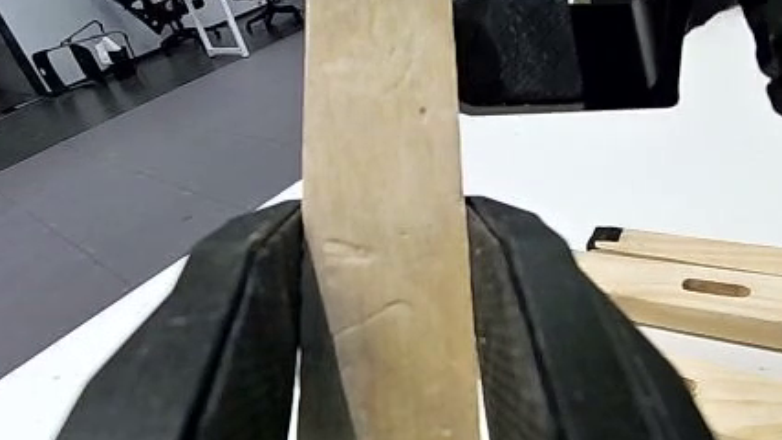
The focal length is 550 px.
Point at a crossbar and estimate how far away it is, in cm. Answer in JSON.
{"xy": [370, 88], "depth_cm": 9.9}
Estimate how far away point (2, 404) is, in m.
0.420
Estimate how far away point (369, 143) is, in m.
0.096
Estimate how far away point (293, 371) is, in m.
0.082
